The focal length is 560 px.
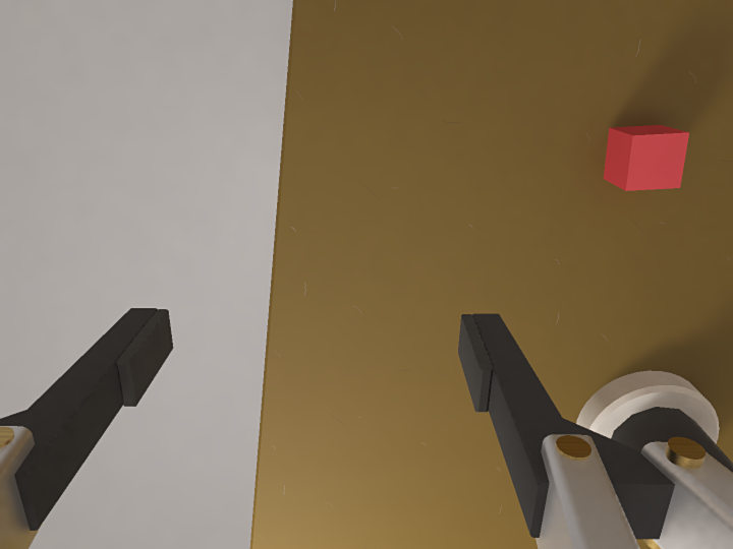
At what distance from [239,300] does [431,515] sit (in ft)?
2.946

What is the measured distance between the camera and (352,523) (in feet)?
1.385

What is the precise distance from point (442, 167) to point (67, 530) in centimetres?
162.8

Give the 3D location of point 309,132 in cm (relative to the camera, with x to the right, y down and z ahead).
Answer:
(-3.1, -7.9, 31.1)

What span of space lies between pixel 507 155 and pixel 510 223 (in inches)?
1.61

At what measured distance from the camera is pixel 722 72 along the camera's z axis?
30.3cm

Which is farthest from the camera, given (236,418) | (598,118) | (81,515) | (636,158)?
(81,515)

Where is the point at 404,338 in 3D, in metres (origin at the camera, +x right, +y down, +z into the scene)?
(0.025, 0.041, 0.362)

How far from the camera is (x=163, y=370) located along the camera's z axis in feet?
4.304

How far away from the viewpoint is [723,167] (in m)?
0.323

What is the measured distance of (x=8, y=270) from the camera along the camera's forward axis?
3.967ft

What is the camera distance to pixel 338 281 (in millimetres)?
346

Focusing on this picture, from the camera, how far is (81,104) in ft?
3.544

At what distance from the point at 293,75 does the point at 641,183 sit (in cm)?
19.4

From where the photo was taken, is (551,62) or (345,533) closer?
(551,62)

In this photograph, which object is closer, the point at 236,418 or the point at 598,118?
the point at 598,118

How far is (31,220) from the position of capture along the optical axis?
1167mm
